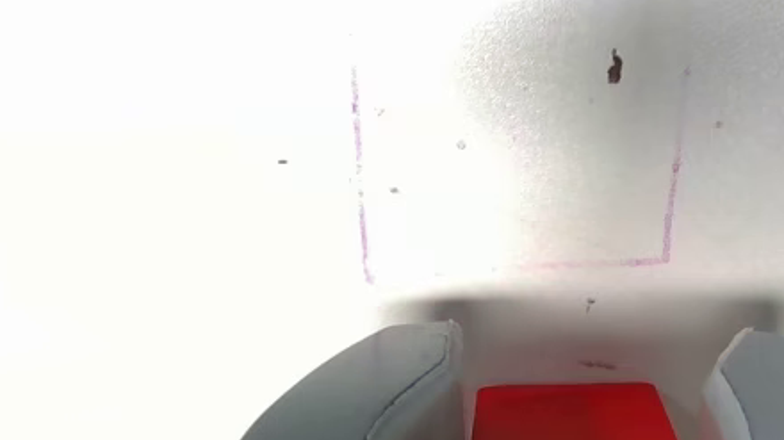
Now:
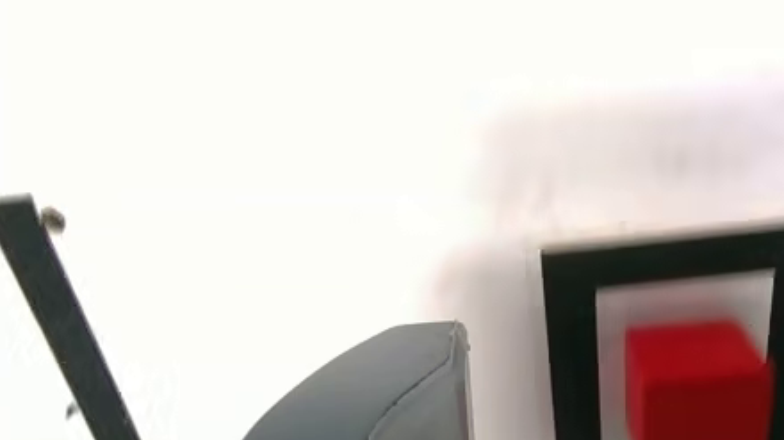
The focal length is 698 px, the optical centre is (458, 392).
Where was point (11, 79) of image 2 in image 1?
out of view
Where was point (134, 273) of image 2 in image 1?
out of view
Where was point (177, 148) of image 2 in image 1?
out of view
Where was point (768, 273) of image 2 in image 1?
out of view
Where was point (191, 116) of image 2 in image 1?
out of view
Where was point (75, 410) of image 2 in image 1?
out of view
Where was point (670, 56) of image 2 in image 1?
out of view
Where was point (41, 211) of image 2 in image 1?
out of view
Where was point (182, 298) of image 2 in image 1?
out of view
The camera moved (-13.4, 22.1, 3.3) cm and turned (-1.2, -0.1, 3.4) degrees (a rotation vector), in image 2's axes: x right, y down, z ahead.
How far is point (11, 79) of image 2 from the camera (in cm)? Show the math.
Same point in image 1: out of view, so can't triangulate
Estimated depth ≈ 21.8 cm
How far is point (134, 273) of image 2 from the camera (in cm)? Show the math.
Same point in image 1: out of view, so can't triangulate
Estimated depth ≈ 25.0 cm
